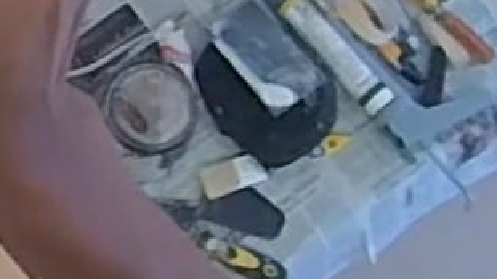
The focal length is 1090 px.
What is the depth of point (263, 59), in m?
1.303
